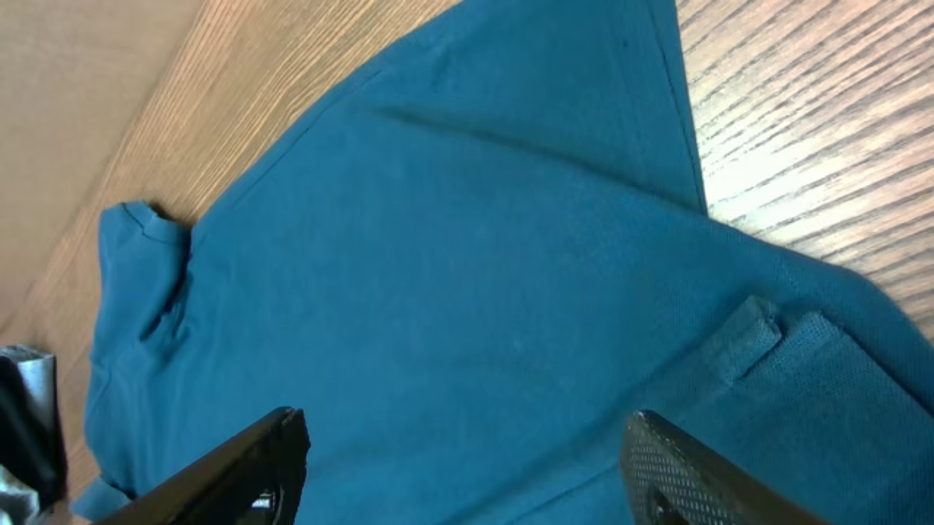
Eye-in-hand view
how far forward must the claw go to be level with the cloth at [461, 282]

approx. 6.4 inches

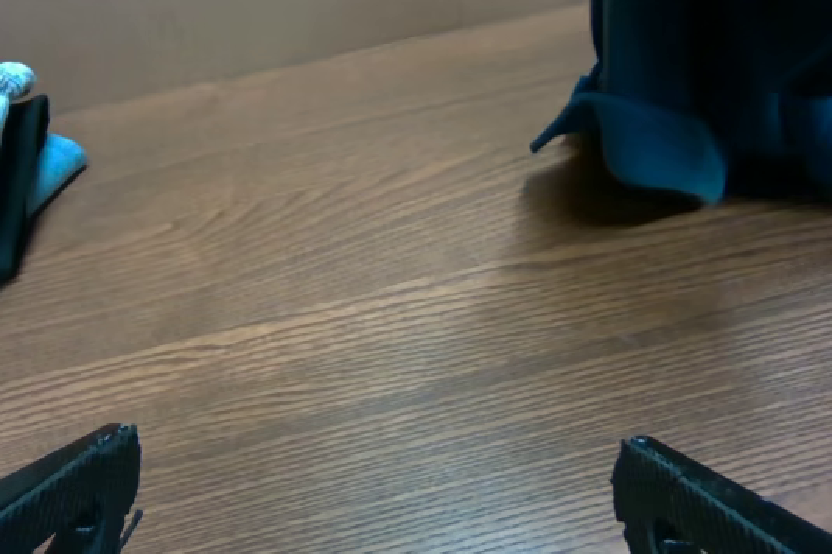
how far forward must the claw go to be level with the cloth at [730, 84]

approx. 9.6 inches

